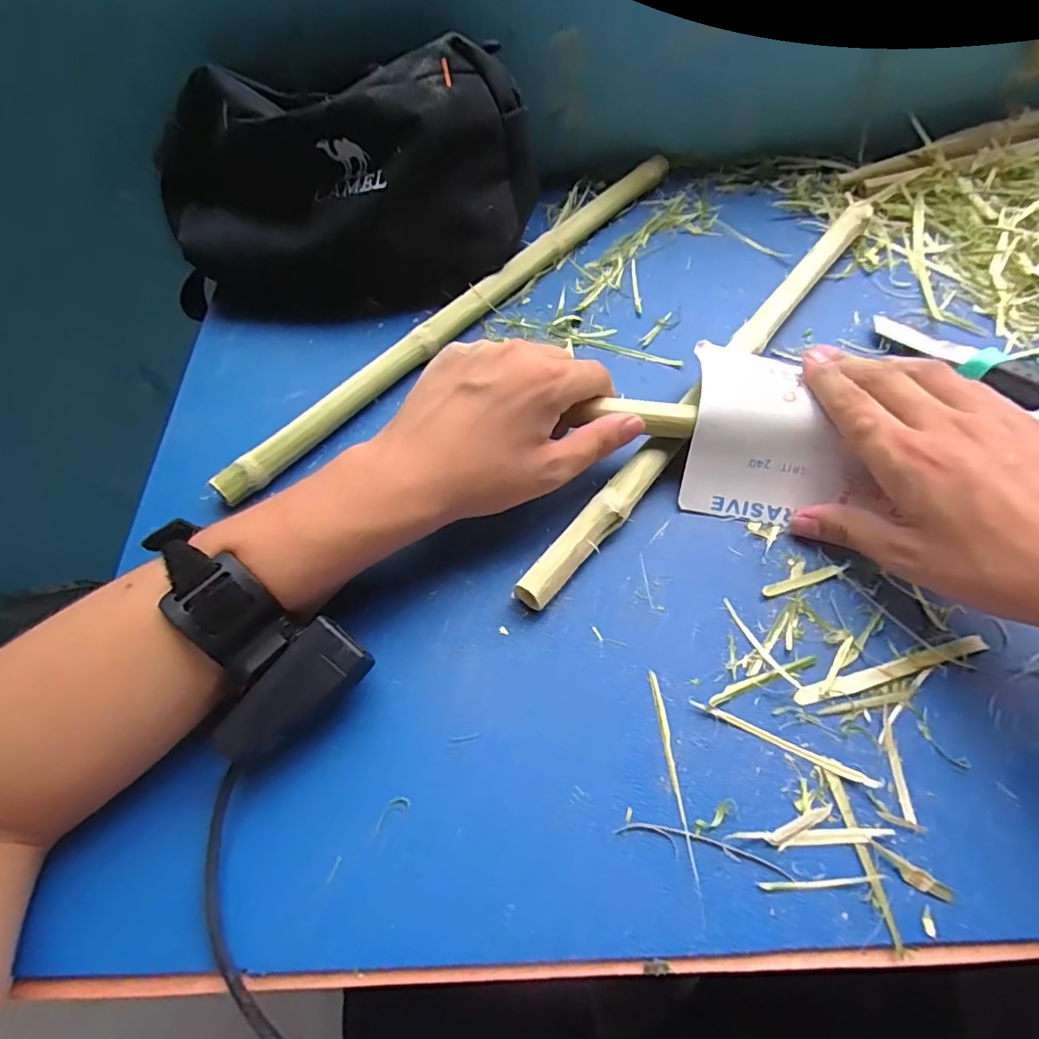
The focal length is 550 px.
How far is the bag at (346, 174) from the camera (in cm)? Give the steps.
Edge pixels: (157, 174), (538, 176)
Physical size ≈ 28.7 cm
Size in the image = sqrt((538 - 157)^2 + (176 - 174)^2) = 381 px
Depth = focal length * physical size / size in the image = 550 * 28.7 / 381 = 41.4 cm
